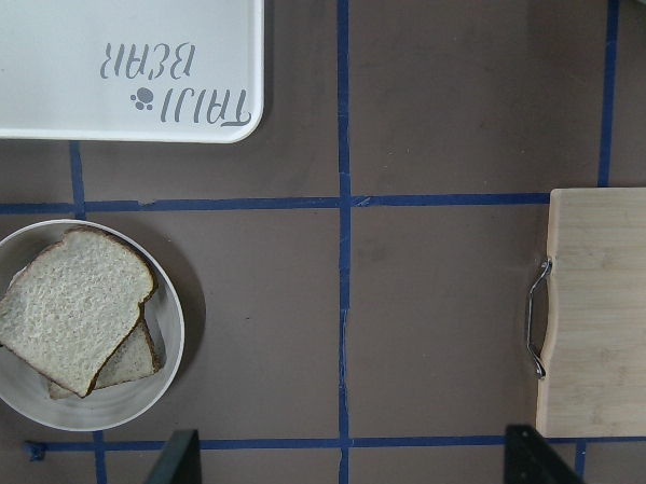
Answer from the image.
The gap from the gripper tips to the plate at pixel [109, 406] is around 386 millimeters.
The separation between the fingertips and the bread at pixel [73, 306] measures 356 millimeters.
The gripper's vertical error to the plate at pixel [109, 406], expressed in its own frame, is 118 millimeters down.
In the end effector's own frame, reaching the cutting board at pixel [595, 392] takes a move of 257 millimeters right, 104 millimeters down and 306 millimeters forward.
